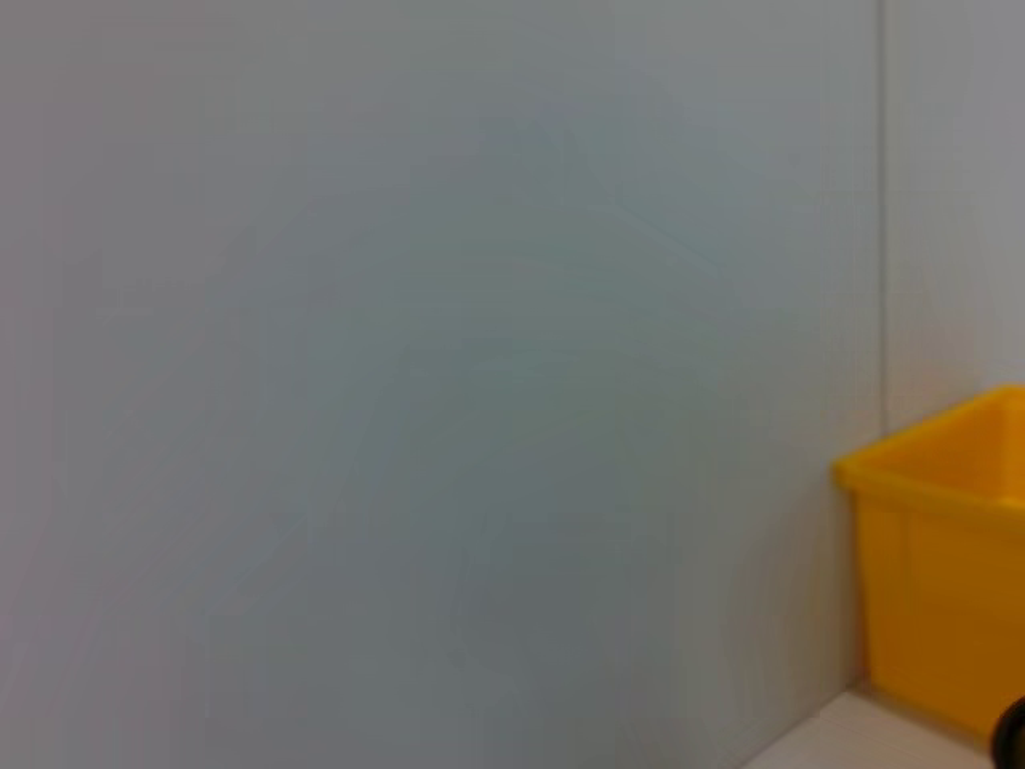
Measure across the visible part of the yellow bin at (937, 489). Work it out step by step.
Real span: about 13.2 cm
Edge pixels: (930, 420), (930, 712)
Span in pixels = 712 - 420 = 292 px
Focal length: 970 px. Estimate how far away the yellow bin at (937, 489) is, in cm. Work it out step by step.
Depth = focal length * real span / span in pixels = 970 * 13.2 / 292 = 43.8 cm
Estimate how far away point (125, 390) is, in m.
0.249
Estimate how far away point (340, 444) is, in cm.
28.8
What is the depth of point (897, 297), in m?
0.454
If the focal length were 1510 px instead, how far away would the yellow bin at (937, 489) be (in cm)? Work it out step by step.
Depth = focal length * real span / span in pixels = 1510 * 13.2 / 292 = 68.3 cm
